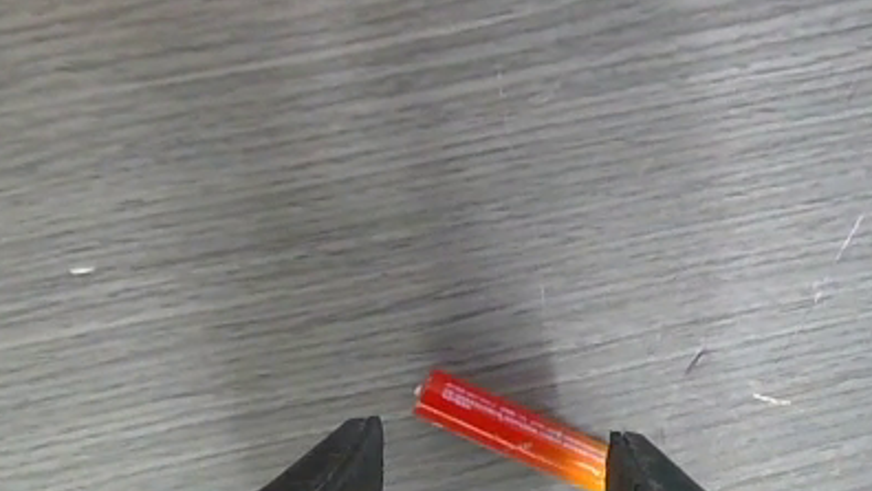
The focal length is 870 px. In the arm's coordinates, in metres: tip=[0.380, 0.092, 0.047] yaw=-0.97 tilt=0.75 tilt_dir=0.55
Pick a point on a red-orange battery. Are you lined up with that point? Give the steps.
Red-orange battery: at (452, 404)
Going straight down, the gripper lands at: (488, 420)
Offset right in the image ~ -0.007 m
Offset up in the image ~ 0.004 m
Image right, in the arm's axes = (cos(yaw), sin(yaw)) = (cos(-0.97), sin(-0.97)) = (0.565, -0.825)
Image up, in the arm's axes = (-sin(yaw), cos(yaw)) = (0.825, 0.565)
Move = offset right * image right + offset up * image up = -0.007 * (0.565, -0.825) + 0.004 * (0.825, 0.565) = (-0.001, 0.008) m
Goal = tip + move = (0.380, 0.092) + (-0.001, 0.008) = (0.379, 0.100) m
Length of the move = sqrt((-0.001)**2 + 0.008**2) = 0.008 m
Lined up (within 0.02 m)? 0.008 < 0.02, so yes
